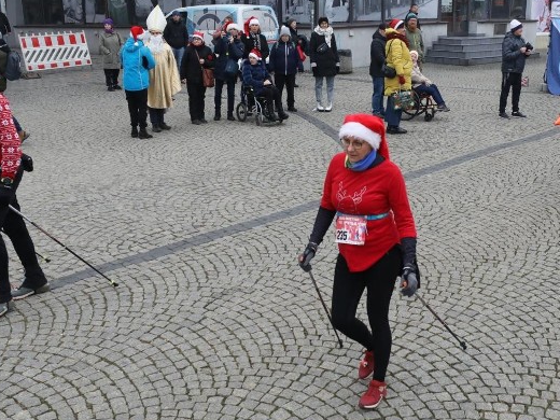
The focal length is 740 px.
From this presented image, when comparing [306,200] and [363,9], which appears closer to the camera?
[306,200]

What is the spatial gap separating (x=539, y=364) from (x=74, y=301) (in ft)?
12.0

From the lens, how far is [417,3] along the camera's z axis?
81.0ft

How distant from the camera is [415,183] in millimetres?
9318

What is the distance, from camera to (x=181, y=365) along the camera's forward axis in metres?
4.98

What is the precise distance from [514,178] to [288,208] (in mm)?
3238

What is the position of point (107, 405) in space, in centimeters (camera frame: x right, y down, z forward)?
(-104, 118, 453)

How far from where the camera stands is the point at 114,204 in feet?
28.7

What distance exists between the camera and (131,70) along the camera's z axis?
40.4ft

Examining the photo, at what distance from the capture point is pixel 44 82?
67.9 feet

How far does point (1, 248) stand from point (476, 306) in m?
3.67

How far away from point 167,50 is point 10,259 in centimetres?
727

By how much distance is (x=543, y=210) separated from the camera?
8.12m

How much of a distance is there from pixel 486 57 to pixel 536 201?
58.2 ft

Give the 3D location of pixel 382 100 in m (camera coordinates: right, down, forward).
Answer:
(1.91, -2.02, 13.58)

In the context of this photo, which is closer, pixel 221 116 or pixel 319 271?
pixel 319 271

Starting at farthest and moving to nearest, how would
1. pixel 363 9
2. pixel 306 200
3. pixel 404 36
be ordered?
pixel 363 9 → pixel 404 36 → pixel 306 200

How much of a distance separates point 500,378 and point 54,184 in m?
6.83

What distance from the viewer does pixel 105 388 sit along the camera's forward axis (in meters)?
4.75

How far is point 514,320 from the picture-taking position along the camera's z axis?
5.43m

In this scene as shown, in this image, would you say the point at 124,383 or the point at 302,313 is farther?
the point at 302,313

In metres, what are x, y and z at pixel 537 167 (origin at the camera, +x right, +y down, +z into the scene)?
(3.62, -0.60, 10.09)

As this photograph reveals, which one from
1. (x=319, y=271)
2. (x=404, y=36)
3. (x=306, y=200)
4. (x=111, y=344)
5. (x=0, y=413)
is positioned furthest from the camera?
(x=404, y=36)
